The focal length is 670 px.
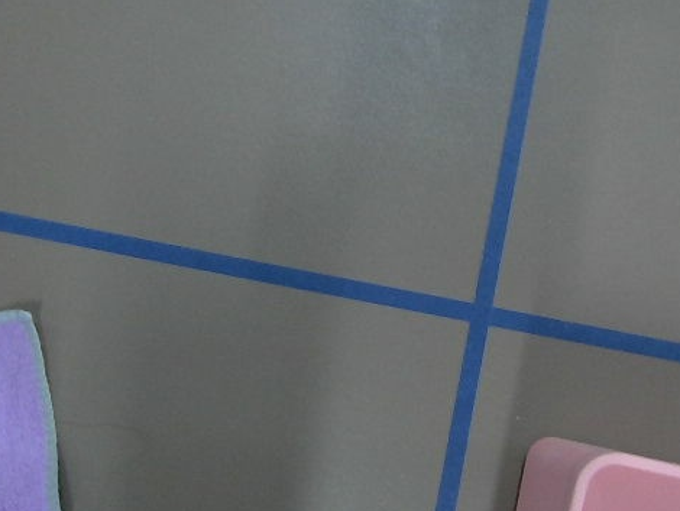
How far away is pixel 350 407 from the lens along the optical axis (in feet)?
1.126

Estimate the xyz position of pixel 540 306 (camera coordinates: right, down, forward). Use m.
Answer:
(0.105, 0.027, 0.346)

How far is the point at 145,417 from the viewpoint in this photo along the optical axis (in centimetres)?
34.6

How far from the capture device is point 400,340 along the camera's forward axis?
0.346 metres

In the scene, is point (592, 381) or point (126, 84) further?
point (126, 84)

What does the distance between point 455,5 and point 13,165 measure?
251 mm

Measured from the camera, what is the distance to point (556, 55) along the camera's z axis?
0.361 metres

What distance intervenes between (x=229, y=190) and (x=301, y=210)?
0.040 m

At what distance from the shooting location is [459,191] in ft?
1.161

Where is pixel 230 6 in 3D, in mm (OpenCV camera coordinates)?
(-59, -135, 368)

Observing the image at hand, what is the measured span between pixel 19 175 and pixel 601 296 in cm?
31.2

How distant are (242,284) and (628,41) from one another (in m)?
0.248

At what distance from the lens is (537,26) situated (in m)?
0.363

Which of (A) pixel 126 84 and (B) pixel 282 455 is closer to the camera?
(B) pixel 282 455

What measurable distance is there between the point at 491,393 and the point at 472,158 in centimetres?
12.4

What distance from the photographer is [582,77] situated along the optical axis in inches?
14.15

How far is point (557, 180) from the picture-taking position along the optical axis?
0.354m

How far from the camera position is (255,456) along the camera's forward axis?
13.45 inches

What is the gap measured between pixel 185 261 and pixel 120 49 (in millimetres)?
120

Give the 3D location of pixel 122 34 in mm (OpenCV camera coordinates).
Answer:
(-117, -119, 368)
